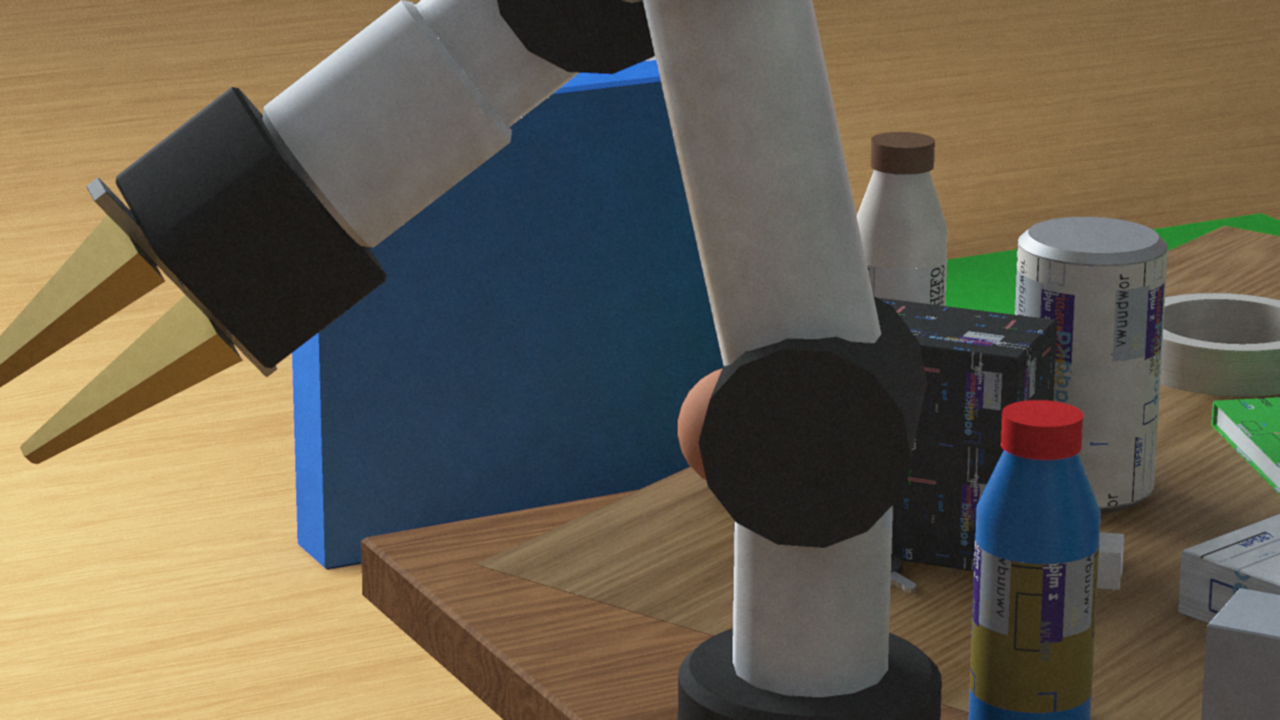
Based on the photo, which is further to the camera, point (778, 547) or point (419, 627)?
point (419, 627)

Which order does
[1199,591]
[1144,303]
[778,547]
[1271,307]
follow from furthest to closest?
1. [1271,307]
2. [1144,303]
3. [1199,591]
4. [778,547]

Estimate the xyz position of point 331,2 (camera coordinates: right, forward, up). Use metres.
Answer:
(-0.502, 5.451, 0.582)

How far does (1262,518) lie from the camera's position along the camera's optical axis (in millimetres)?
1498

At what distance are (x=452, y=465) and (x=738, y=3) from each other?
200.1 centimetres

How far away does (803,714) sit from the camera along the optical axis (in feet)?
3.972

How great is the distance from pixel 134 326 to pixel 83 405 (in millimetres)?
2546

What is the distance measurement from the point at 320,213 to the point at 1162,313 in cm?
43.2

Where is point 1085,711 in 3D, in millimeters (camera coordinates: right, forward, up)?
(169, 1272, -134)

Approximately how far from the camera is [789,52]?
116.0 cm

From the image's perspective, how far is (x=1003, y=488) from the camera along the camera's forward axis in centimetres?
124.6

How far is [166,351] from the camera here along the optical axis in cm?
128.0

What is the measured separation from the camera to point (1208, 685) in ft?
4.201

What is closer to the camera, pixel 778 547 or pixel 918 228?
pixel 778 547

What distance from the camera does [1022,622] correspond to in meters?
1.250

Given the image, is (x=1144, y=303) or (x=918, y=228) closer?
(x=1144, y=303)

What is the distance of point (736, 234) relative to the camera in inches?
46.34

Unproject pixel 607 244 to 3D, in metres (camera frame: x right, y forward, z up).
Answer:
(-0.030, 3.137, 0.108)

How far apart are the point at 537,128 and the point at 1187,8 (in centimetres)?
258.9

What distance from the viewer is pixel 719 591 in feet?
4.637

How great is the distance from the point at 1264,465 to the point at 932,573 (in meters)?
0.206

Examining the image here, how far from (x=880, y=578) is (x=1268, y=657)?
159 millimetres

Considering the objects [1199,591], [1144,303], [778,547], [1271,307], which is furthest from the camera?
[1271,307]
